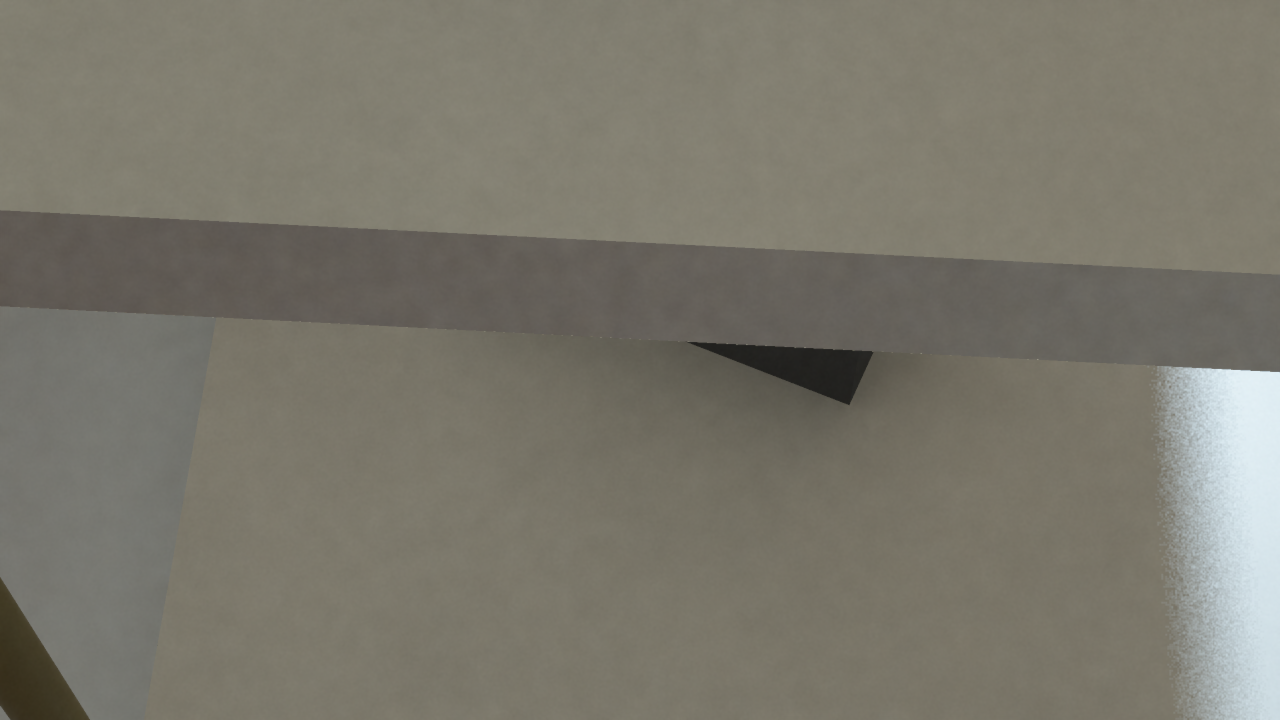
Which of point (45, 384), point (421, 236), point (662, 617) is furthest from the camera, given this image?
point (45, 384)

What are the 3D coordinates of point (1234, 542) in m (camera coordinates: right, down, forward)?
(0.106, 0.033, 0.384)

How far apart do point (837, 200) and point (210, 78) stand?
0.06m

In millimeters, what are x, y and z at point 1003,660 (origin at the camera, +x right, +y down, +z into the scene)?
(63, 52, 373)

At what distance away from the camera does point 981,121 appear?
0.20 metres

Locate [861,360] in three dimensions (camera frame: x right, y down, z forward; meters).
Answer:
(0.040, 0.000, 0.388)

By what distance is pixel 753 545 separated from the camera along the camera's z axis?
38.3 cm

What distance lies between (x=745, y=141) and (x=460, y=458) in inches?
7.97

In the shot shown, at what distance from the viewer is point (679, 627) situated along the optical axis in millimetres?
376

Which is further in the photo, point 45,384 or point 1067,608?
point 45,384

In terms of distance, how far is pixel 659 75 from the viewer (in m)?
0.20

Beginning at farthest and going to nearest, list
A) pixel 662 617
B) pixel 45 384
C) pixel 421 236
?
1. pixel 45 384
2. pixel 662 617
3. pixel 421 236

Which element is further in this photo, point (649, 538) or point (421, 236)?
point (649, 538)

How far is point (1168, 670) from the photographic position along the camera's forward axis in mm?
372

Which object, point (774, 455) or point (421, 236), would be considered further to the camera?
point (774, 455)

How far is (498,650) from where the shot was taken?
373 mm

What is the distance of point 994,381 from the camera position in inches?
15.75

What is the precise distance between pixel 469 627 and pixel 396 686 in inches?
0.64

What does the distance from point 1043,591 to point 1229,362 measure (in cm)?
18.0

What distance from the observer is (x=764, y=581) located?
0.38 m

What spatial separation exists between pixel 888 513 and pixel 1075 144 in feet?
0.64

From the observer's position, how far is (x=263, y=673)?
371 mm

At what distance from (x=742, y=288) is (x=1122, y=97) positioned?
0.04 meters
